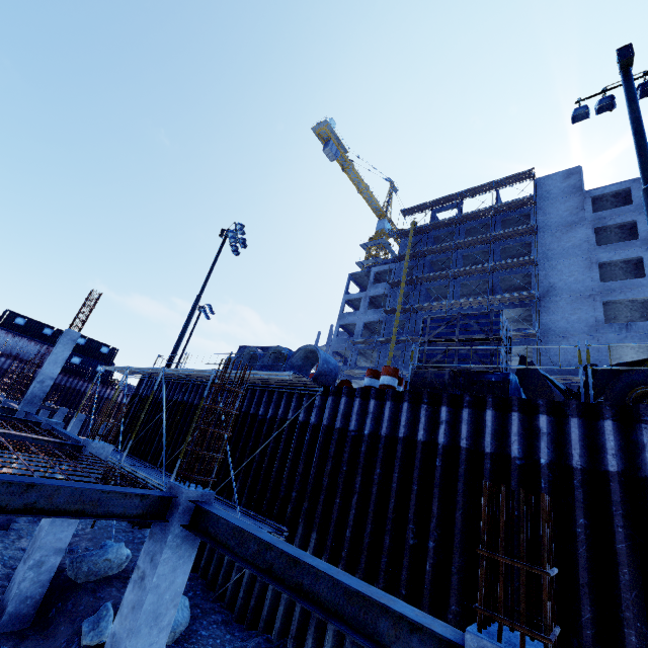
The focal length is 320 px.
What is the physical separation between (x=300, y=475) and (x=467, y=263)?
1498 inches

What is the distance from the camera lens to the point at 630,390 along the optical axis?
8602 millimetres

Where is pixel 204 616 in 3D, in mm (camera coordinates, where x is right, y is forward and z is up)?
(-3153, 8516, -7677)

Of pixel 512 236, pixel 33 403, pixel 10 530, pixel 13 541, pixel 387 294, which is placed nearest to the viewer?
pixel 13 541

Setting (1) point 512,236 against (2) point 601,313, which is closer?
(2) point 601,313

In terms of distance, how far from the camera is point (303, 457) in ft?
31.7

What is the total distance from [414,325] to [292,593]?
118 ft

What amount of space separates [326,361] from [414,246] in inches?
1506

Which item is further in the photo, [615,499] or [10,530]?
[10,530]

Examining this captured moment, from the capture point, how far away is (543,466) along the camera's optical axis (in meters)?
6.23

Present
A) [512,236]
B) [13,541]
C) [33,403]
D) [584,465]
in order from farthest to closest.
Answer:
[512,236] → [33,403] → [13,541] → [584,465]

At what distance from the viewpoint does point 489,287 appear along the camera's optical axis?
113 feet

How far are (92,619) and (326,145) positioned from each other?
60.3 metres

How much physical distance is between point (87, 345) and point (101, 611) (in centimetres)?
4310

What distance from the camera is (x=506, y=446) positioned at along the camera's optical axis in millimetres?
6816

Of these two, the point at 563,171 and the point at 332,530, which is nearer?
the point at 332,530

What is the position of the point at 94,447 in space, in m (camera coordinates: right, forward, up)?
(-6.07, 8.57, -3.25)

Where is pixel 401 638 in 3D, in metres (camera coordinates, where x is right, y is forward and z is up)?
(0.72, 3.00, -2.91)

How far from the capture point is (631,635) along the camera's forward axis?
4.75 m

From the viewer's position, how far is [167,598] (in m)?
5.00

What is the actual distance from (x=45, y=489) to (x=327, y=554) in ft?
20.7

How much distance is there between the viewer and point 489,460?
6801mm

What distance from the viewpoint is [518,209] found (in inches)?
1427
